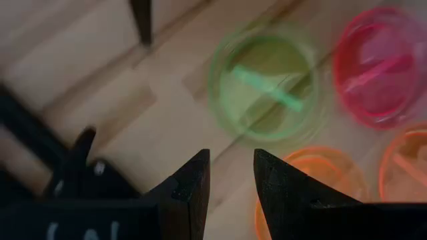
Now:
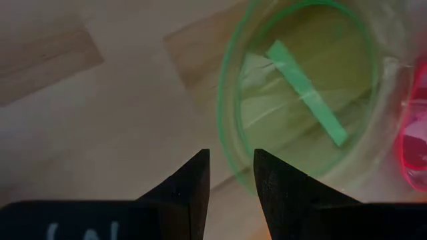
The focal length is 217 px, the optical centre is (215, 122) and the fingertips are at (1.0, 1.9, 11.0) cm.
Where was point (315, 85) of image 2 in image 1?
[267, 80]
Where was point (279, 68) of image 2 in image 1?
[241, 78]
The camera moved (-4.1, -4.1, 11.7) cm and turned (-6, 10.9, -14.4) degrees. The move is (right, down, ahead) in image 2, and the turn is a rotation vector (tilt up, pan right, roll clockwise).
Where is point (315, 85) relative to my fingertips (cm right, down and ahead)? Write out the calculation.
Same point in image 1: (267, 80)
Lens distortion: small
Corrected for the turn = (267, 80) rotated by (6, -10.9, 14.4) degrees = (237, 67)
Parallax in x = 237 - 315 = -78 px
Pixels from centre = 237 - 215 = 22 px
Depth = (focal length × move right - pixels from centre × move ahead) / parallax = (217 × (-4.1) - 22 × 11.7) / (-78) = (-889.7 - 257.4) / (-78) = -1147.1 / (-78) = 14.7 cm
Right of the camera ≈ 6.9 cm
Down from the camera ≈ -2.6 cm
Offset = (right, down, depth) - fingertips = (6.9, -2.6, 14.7) - (1.0, 1.9, 11.0) = (5.9, -4.5, 3.7) cm
Is that point where the fingertips would close? no
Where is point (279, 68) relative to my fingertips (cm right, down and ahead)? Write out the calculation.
Same point in image 1: (241, 78)
Lens distortion: small
Corrected for the turn = (241, 78) rotated by (6, -10.9, 14.4) degrees = (213, 57)
Parallax in x = 213 - 279 = -66 px
Pixels from centre = 213 - 215 = -2 px
Depth = (focal length × move right - pixels from centre × move ahead) / parallax = (217 × (-4.1) - (-2) × 11.7) / (-66) = (-889.7 - (-23.4)) / (-66) = -866.3 / (-66) = 13.1 cm
Right of the camera = (x - centre x) × depth / focal length = (279 - 215) × 13.1 / 217 = 3.9 cm
Down from the camera = (y - centre y) × depth / focal length = (68 - 122) × 13.1 / 217 = -3.3 cm
Offset = (right, down, depth) - fingertips = (3.9, -3.3, 13.1) - (1.0, 1.9, 11.0) = (2.9, -5.2, 2.1) cm
Is that point where the fingertips would close? no
